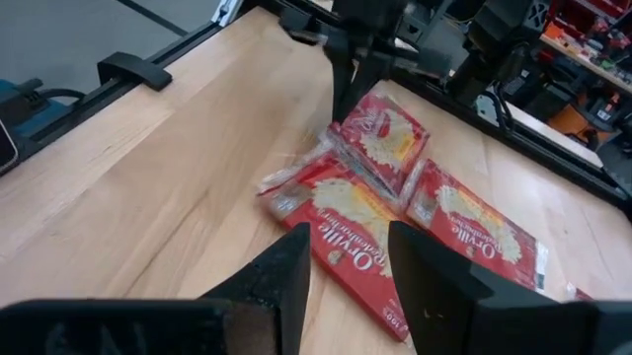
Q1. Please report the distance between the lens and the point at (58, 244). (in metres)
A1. About 0.199 m.

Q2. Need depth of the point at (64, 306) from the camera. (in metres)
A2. About 0.036 m.

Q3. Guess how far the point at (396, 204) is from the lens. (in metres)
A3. About 0.322 m.

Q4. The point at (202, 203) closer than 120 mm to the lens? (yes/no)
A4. No.

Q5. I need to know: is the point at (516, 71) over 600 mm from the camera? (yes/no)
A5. No.

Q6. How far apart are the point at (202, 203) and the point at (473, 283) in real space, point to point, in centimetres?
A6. About 22.6 cm.

